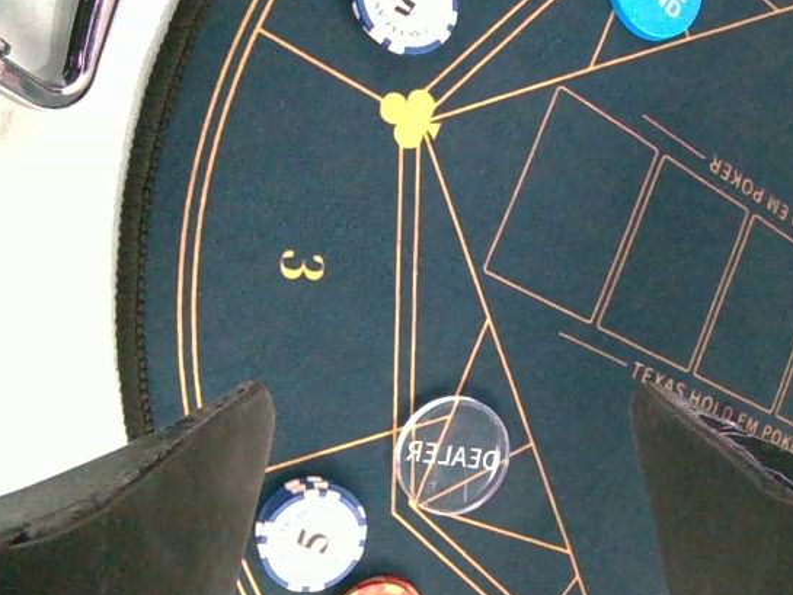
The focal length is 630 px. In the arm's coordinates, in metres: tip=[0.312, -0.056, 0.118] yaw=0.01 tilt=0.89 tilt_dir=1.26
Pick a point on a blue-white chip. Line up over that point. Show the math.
Blue-white chip: pixel (406, 2)
Spot straight below the gripper: (350, 354)
Error right in the image ≈ 0.019 m
Error up in the image ≈ 0.135 m
Image right, in the arm's axes = (cos(yaw), sin(yaw)) = (cos(0.01), sin(0.01)) = (1.000, 0.010)
Image up, in the arm's axes = (-sin(yaw), cos(yaw)) = (-0.010, 1.000)
Move = error right · image right + error up · image up = 0.019 · (1.000, 0.010) + 0.135 · (-0.010, 1.000) = (0.018, 0.135) m
Goal = tip + move = (0.312, -0.056) + (0.018, 0.135) = (0.330, 0.079) m
Distance to move = √(0.018² + 0.135²) = 0.136 m
Lined up to begin with (within 0.02 m)? 0.136 ≥ 0.02, so no
